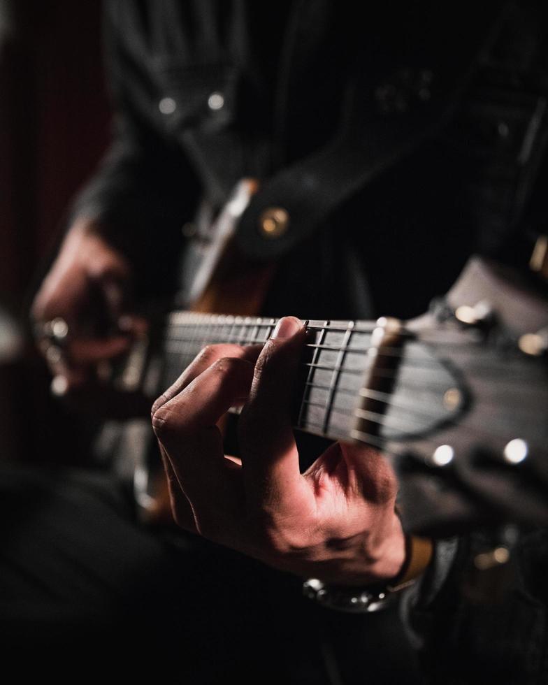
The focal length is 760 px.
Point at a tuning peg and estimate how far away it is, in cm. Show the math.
Position in the image: (475, 314)
Edges: (455, 315), (493, 313)
Size in pixels = √((493 - 455)² + (315 - 313)²) = 38 px
Real size ≈ 1.3 cm
Distance from the camera = focal length · real size / size in pixels = 760 · 1.3 / 38 = 26.0 cm
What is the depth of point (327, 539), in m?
0.355
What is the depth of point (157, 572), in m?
0.682
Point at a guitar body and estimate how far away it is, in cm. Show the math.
Position in the image: (200, 296)
Edges: (141, 514), (253, 182)
Size in pixels = √((253 - 141)² + (514 - 182)²) = 350 px
Real size ≈ 28.2 cm
Distance from the camera = focal length · real size / size in pixels = 760 · 28.2 / 350 = 61.2 cm
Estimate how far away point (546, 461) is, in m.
0.240
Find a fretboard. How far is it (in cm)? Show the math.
Position in the image: (328, 372)
Edges: (166, 328), (445, 412)
Size in pixels = √((445 - 166)² + (412 - 328)²) = 291 px
Real size ≈ 11.4 cm
Distance from the camera = focal length · real size / size in pixels = 760 · 11.4 / 291 = 29.8 cm
